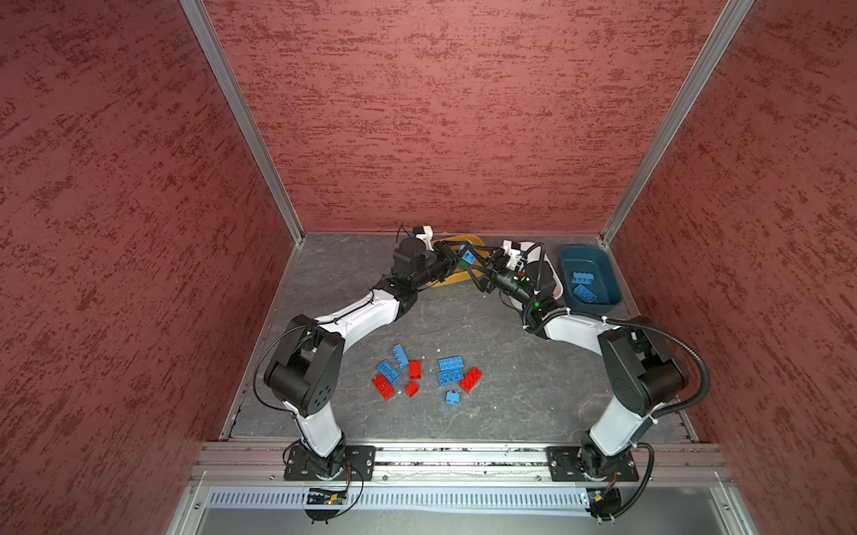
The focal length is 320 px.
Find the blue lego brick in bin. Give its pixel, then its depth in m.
(580, 277), 1.085 m
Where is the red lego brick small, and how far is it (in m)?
(413, 388), 0.861 m
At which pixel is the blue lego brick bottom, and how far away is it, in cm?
(386, 369), 89.4 cm
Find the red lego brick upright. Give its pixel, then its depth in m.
(416, 366), 0.907 m
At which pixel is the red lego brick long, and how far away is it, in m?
(386, 388), 0.855 m
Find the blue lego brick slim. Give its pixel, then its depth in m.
(401, 354), 0.909 m
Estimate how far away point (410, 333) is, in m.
0.980
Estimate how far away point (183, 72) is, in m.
0.714
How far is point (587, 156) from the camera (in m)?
1.009
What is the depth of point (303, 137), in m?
0.971
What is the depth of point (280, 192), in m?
1.099
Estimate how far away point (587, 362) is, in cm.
92.6
